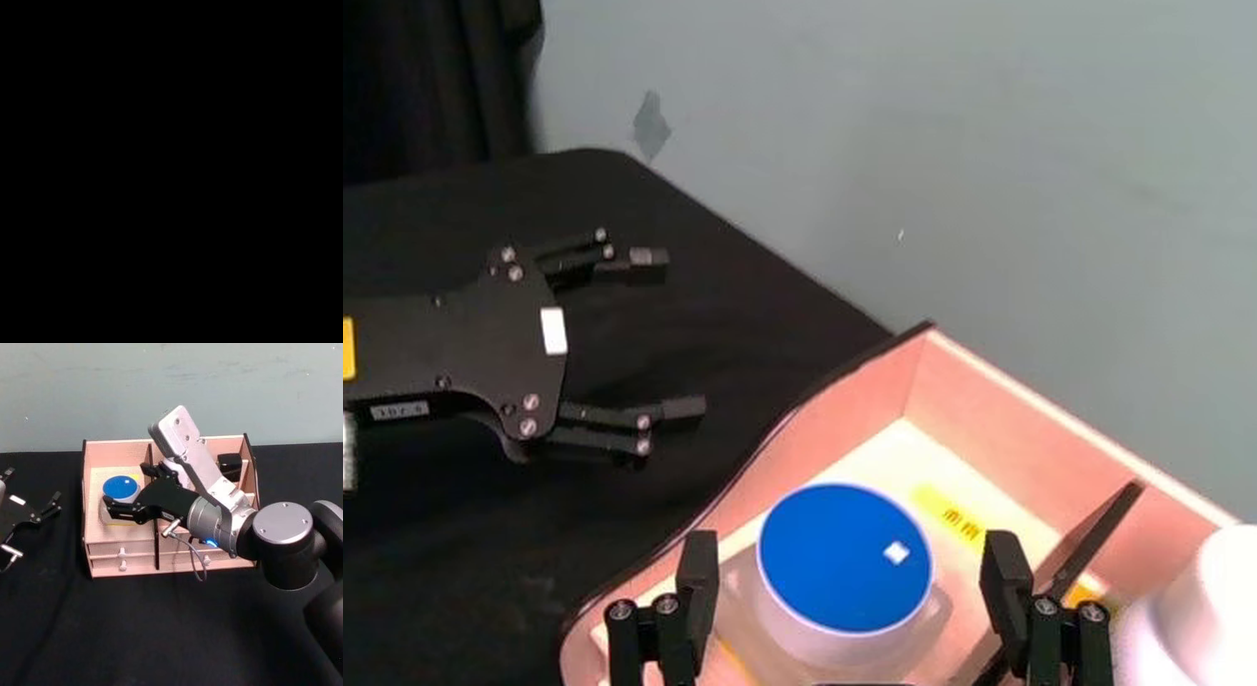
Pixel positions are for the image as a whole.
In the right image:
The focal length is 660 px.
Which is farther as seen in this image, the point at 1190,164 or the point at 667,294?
the point at 667,294

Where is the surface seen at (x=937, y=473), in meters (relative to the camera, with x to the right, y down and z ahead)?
(0.063, 0.060, 0.301)

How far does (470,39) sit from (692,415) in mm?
697

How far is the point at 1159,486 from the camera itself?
0.240 m

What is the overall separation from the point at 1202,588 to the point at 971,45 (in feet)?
1.174

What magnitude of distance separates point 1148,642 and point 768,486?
14.6 cm

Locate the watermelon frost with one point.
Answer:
(843, 577)

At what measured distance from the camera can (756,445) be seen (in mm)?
247

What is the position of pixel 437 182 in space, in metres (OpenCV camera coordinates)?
(-0.350, -0.155, 0.640)

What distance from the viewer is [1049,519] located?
28.2 centimetres

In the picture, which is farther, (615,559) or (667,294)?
(667,294)

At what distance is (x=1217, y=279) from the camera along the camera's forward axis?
1.143ft

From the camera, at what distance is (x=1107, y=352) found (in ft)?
1.347

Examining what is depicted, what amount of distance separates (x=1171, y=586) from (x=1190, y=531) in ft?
0.322

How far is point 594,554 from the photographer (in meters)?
0.342

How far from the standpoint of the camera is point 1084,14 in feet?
1.154

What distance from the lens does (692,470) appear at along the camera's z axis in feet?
1.297

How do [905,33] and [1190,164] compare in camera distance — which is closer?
[1190,164]
